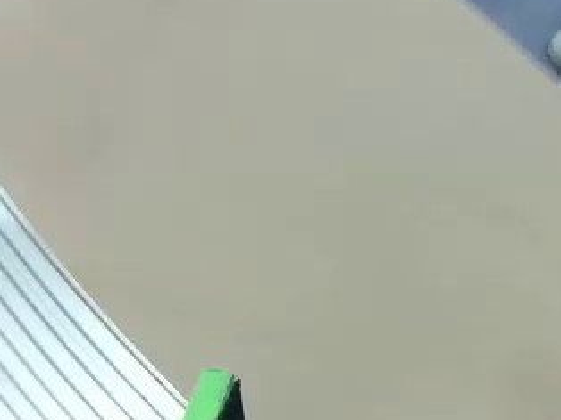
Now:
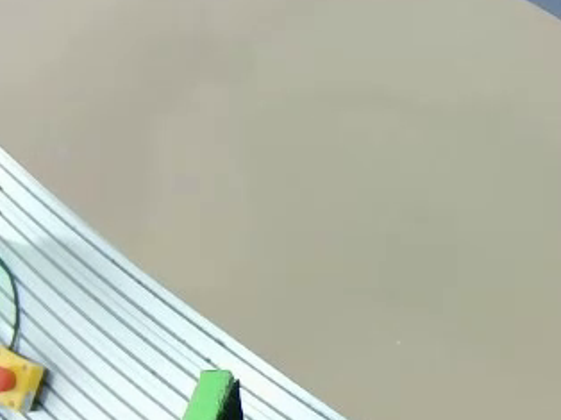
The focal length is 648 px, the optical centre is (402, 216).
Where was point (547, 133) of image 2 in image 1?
[546, 229]
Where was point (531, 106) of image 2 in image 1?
[535, 197]
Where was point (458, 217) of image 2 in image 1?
[439, 305]
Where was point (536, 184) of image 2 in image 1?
[526, 284]
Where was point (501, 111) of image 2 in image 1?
[503, 197]
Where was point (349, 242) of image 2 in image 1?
[319, 312]
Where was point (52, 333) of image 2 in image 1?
out of view
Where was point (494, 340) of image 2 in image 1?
out of view
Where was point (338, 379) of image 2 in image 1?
out of view
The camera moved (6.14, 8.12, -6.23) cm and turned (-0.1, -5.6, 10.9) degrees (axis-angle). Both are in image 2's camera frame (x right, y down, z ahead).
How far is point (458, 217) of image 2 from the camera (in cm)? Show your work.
Same point in image 1: (439, 305)
Lens distortion: small
Without the rotation = (439, 305) rotated by (0.1, 5.6, -10.9) degrees = (519, 290)
Parallax in y = 290 - 217 = 73 px
Pixels from centre = 290 - 216 = 74 px
Depth = (focal length * move down - pixels from centre * move ahead) / parallax = (648 * 8.12 - 74 * (-6.23)) / 73 = (5261.76 - (-461.02)) / 73 = 5722.78 / 73 = 78.4 cm
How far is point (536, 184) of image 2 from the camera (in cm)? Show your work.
Same point in image 1: (526, 284)
Lens distortion: small
Without the rotation = (526, 284) rotated by (0.1, 5.6, -10.9) degrees = (604, 253)
Parallax in y = 253 - 184 = 69 px
Pixels from centre = 253 - 216 = 37 px
Depth = (focal length * move down - pixels from centre * move ahead) / parallax = (648 * 8.12 - 37 * (-6.23)) / 69 = (5261.76 - (-230.51)) / 69 = 5492.27 / 69 = 79.6 cm
